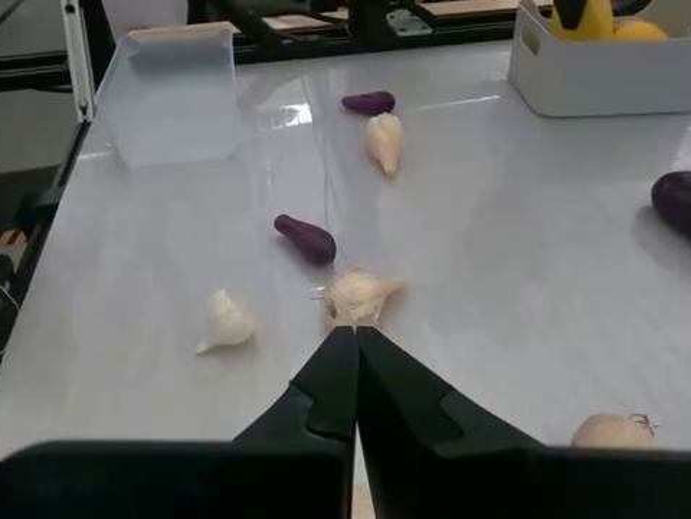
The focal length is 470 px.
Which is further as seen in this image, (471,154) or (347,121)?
(347,121)

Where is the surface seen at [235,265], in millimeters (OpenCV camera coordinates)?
(-85, 5, 351)

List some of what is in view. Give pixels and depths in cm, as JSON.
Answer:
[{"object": "garlic bulb", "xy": [359, 294], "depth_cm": 28.5}]

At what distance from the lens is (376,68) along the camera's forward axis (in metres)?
0.605

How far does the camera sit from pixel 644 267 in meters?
0.359

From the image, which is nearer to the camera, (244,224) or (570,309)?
(570,309)

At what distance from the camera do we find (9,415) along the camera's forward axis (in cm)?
25.8

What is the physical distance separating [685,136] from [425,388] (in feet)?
1.811

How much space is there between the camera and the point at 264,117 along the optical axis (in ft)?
1.681

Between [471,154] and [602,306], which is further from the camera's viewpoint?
[471,154]

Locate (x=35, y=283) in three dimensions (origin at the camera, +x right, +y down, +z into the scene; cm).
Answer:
(-23.3, 1.8, 33.1)

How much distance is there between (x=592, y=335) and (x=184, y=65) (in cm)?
49.9

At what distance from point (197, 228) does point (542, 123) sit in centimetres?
37.3

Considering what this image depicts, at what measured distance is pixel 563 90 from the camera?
1.598ft

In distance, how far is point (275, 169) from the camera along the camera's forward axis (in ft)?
1.451

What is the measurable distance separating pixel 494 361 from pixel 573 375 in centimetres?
4.6

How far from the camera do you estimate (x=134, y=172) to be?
1.422 feet

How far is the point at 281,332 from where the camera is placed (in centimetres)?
30.9
